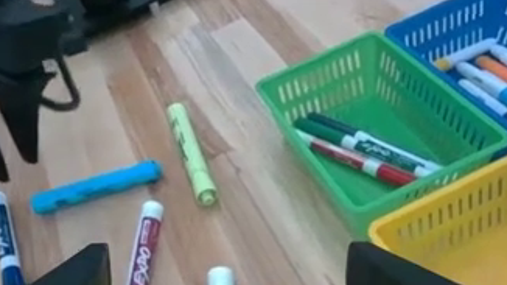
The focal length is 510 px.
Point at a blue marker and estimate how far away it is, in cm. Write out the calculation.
Pixel: (118, 179)
Edges: (31, 206), (160, 168)
Size in pixels = √((160 - 31)² + (206 - 168)²) = 134 px
Physical size ≈ 12.1 cm
Depth = focal length × physical size / size in pixels = 510 × 12.1 / 134 = 46.1 cm
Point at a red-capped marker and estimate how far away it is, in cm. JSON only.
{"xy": [150, 223], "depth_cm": 40.1}
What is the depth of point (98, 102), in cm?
54.9
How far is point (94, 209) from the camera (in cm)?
44.6
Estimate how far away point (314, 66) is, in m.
0.412
